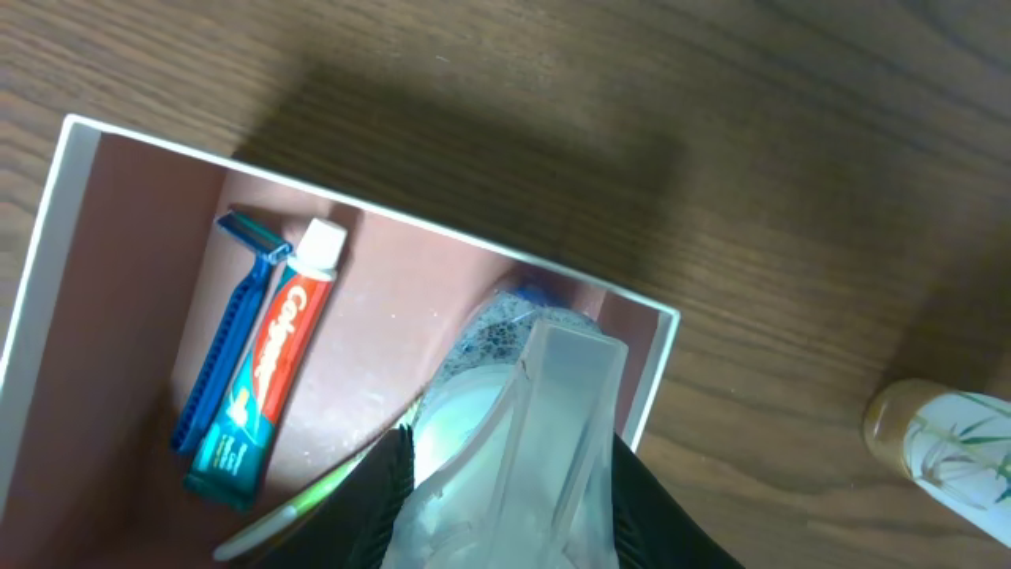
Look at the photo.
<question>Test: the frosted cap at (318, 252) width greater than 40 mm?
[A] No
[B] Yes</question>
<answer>[A]</answer>
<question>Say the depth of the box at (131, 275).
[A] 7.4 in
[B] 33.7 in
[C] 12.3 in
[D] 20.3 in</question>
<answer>[A]</answer>
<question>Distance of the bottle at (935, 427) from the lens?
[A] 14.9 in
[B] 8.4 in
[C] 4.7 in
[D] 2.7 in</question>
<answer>[B]</answer>
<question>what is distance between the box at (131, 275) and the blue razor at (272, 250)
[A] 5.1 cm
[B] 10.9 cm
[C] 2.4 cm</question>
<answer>[A]</answer>
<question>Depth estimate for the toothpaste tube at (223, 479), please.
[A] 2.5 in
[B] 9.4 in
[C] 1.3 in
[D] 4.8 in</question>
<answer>[B]</answer>
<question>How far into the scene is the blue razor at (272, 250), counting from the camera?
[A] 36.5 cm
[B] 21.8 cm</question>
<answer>[B]</answer>
